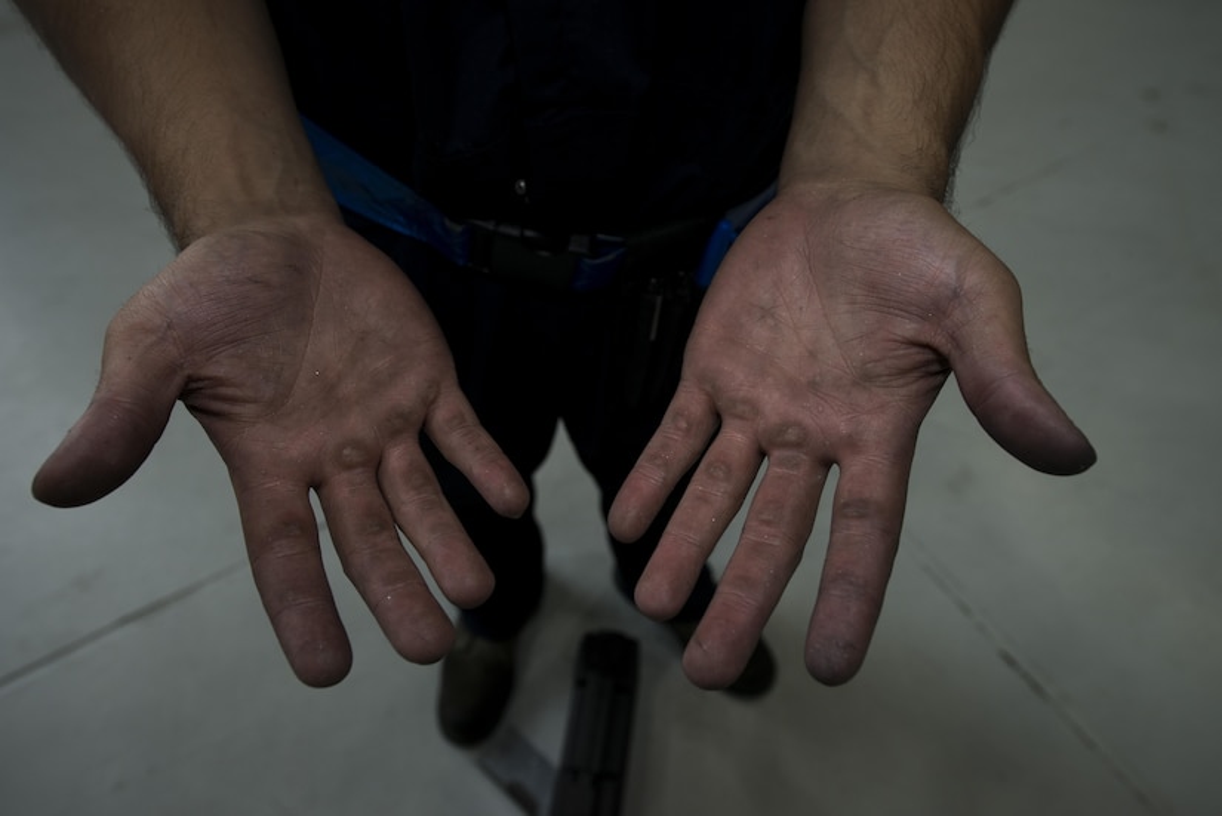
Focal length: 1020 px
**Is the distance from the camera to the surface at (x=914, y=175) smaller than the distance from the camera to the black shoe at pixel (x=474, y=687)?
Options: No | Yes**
Yes

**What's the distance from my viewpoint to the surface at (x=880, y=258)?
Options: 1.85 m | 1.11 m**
1.11 m

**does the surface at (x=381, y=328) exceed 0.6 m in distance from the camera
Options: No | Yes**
Yes

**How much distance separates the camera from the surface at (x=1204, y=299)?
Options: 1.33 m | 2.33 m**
2.33 m

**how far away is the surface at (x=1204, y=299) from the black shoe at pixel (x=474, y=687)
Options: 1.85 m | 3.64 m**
1.85 m

